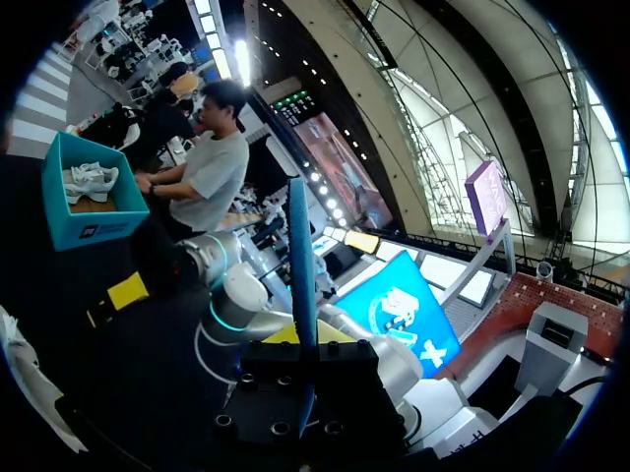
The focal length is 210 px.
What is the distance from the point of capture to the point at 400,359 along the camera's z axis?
0.898 feet

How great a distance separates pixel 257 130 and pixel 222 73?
98.99 inches

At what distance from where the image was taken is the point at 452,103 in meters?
3.362

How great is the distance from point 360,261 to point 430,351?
4.646m

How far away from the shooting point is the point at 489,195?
1.504 metres

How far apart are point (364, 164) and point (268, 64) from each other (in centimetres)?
494.7

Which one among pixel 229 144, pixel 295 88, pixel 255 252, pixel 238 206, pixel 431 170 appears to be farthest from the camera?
pixel 295 88

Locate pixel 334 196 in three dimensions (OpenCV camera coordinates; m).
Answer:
(0.683, -1.457, 6.645)

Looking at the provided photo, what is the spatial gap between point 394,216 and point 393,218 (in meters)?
0.083

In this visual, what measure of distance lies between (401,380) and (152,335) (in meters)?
0.625

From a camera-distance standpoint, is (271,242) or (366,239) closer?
(271,242)

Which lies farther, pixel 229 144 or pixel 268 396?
pixel 229 144

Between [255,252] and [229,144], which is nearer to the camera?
[229,144]

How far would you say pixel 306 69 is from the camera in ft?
17.480

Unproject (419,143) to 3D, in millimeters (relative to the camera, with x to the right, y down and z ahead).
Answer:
(3105, -2855, 5014)

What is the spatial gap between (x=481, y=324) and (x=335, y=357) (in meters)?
2.703

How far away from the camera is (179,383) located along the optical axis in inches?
15.26

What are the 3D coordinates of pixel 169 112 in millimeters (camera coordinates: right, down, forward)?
(-1282, -1150, 1264)

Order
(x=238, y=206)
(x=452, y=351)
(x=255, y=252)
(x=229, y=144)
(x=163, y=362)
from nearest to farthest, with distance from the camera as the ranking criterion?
1. (x=163, y=362)
2. (x=229, y=144)
3. (x=452, y=351)
4. (x=255, y=252)
5. (x=238, y=206)

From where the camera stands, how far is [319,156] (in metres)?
6.477

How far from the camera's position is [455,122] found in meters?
3.674

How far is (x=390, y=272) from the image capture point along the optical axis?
1.308m

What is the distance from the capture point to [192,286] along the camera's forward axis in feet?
0.970
